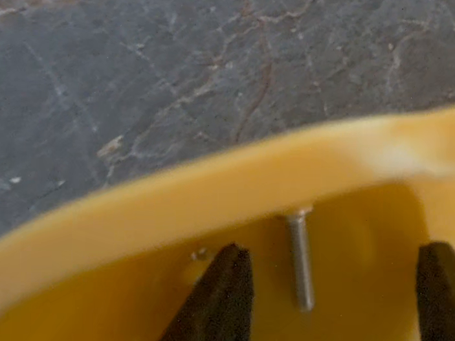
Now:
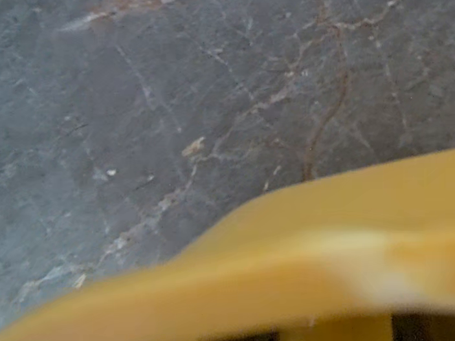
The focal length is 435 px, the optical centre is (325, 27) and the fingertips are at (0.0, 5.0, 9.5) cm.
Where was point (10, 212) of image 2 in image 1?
out of view
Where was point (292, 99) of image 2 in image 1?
[216, 92]
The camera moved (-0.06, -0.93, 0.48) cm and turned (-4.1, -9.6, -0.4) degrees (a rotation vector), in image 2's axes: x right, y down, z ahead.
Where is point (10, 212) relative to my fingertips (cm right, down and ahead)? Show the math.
In image 1: out of view, so can't triangulate
Depth by eye ~ 11.8 cm
Right of the camera ~ -8.6 cm
Down from the camera ~ 4.7 cm
Offset = (right, down, depth) - fingertips = (-8.6, 4.7, 11.8) - (0.0, 5.0, 9.5) = (-8.6, -0.3, 2.3) cm
Would closing now pinch that exact spot? no
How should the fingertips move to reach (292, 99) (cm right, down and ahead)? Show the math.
In image 1: (216, 92)
Lens distortion: small
Without the rotation = (216, 92) rotated by (4.1, 9.6, 0.4) degrees = (291, 59)
Shift in y = 59 - 99 = -40 px
Pixels from centre = 59 - 27 = 32 px
Depth = (focal length * move down - pixels from centre * move ahead) / shift = (435 * (-0.93) - 32 * 0.48) / (-40) = (-404.55 - 15.36) / (-40) = -419.91 / (-40) = 10.5 cm
Right of the camera = (x - centre x) * depth / focal length = (292 - 325) * 10.5 / 435 = -0.8 cm
Down from the camera = (y - centre y) * depth / focal length = (99 - 27) * 10.5 / 435 = 1.7 cm
Offset = (right, down, depth) - fingertips = (-0.8, 1.7, 10.5) - (0.0, 5.0, 9.5) = (-0.8, -3.3, 1.0) cm
Would closing now pinch that exact spot? no
